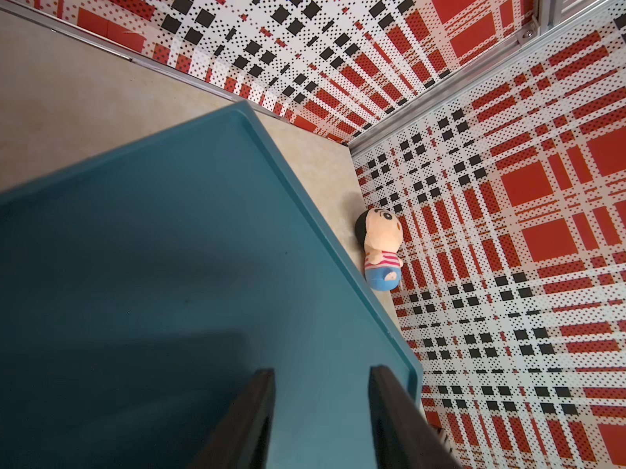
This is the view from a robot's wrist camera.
Looking through the camera, the spot at pixel (354, 222) is about 62.6 centimetres away.
The segment joining the spot at pixel (139, 25) and the spot at pixel (354, 222) has a length of 48.9 centimetres.
The spot at pixel (392, 249) is at a depth of 56.3 centimetres.
Judging by eye, the spot at pixel (453, 163) is 61.7 centimetres from the camera.
Behind the spot at pixel (139, 25), at a greater camera distance, sits the spot at pixel (601, 425), by 13.2 centimetres.
The spot at pixel (320, 308) appears at a camera distance of 12.9 centimetres.
The distance between the lens and the spot at pixel (610, 302) is 46.6 centimetres.
